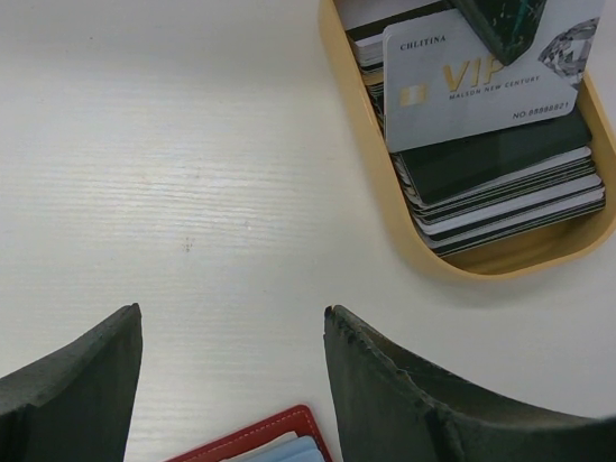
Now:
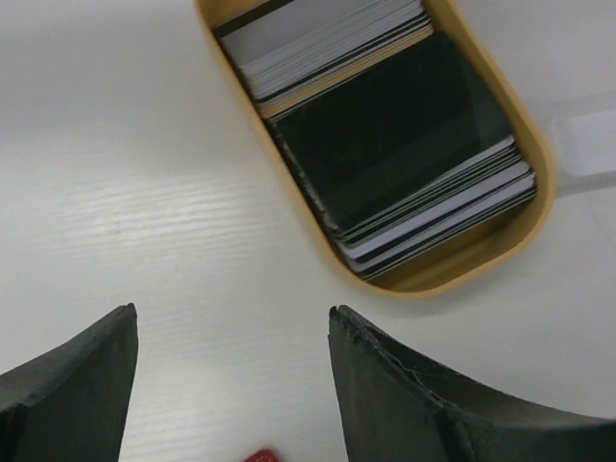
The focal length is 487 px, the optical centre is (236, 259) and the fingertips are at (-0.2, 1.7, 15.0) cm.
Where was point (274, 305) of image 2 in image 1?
[334, 271]
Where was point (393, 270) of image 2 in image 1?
[463, 253]
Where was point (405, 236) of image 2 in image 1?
[478, 223]
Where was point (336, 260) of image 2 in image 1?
[415, 233]
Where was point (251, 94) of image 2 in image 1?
[359, 61]
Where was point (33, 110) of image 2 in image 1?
[135, 46]
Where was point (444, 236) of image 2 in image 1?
[514, 230]
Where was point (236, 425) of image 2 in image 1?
[277, 379]
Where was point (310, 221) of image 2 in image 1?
[395, 192]
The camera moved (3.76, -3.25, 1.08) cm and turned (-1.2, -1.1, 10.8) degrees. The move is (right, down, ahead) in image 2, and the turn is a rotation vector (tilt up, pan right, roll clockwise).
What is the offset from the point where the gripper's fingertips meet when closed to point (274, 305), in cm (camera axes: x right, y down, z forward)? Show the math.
Same point in image 1: (334, 271)
Lens distortion: small
Without the rotation = (334, 271) rotated by (1.2, 1.1, -10.8) degrees = (343, 241)
Disparity in x = 343 - 274 = 69 px
Pixels from centre = 343 - 236 = 107 px
Depth = (focal length · move right - pixels from centre · move ahead) / disparity = (487 · 3.76 - 107 · 1.08) / 69 = (1831.12 - 115.56) / 69 = 1715.56 / 69 = 24.9 cm
Right of the camera = (x - centre x) · depth / focal length = (274 - 236) · 24.9 / 487 = 1.9 cm
Down from the camera = (y - centre y) · depth / focal length = (305 - 259) · 24.9 / 487 = 2.4 cm
From the fingertips = (right, down, depth) - fingertips = (1.9, 2.4, 24.9) - (-0.2, 1.7, 15.0) = (2.1, 0.7, 9.9) cm
Between the fingers? no
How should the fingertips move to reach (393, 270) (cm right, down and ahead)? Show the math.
Same point in image 1: (463, 253)
Lens distortion: small
Without the rotation = (463, 253) rotated by (1.2, 1.1, -10.8) degrees = (469, 199)
Disparity in x = 469 - 393 = 76 px
Pixels from centre = 469 - 236 = 233 px
Depth = (focal length · move right - pixels from centre · move ahead) / disparity = (487 · 3.76 - 233 · 1.08) / 76 = (1831.12 - 251.64) / 76 = 1579.48 / 76 = 20.8 cm
Right of the camera = (x - centre x) · depth / focal length = (393 - 236) · 20.8 / 487 = 6.7 cm
Down from the camera = (y - centre y) · depth / focal length = (270 - 259) · 20.8 / 487 = 0.5 cm
From the fingertips = (right, down, depth) - fingertips = (6.7, 0.5, 20.8) - (-0.2, 1.7, 15.0) = (6.9, -1.2, 5.8) cm
Between the fingers? no
